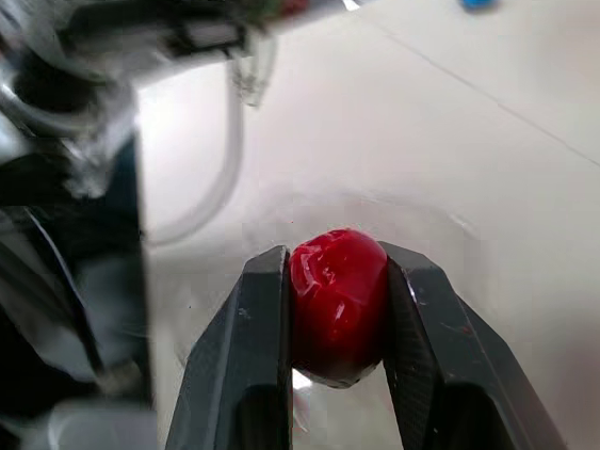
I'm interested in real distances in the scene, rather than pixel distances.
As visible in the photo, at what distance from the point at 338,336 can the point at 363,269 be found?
0.014 meters

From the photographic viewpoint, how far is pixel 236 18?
16.2 cm

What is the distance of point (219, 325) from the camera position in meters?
0.067

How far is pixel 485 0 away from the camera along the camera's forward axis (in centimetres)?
58.3

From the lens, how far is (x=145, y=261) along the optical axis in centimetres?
39.1

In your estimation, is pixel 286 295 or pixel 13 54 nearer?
pixel 286 295

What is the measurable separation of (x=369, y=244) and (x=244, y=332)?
0.034 meters

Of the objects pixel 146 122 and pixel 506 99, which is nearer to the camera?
pixel 506 99

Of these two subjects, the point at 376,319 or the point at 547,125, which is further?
the point at 547,125

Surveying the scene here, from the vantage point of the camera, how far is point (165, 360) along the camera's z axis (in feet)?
1.051

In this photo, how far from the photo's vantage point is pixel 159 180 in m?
0.473

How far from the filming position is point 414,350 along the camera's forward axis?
2.60 inches

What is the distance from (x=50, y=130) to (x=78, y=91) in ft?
0.122

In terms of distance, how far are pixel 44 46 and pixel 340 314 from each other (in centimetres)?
26.8

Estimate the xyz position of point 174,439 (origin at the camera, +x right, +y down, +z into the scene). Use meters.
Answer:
(-0.017, 0.028, 0.055)

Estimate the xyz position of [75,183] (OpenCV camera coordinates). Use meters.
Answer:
(-0.177, -0.033, 0.325)

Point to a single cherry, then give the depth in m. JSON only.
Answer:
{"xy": [339, 302], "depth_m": 0.075}

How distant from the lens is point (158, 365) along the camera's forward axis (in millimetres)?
322
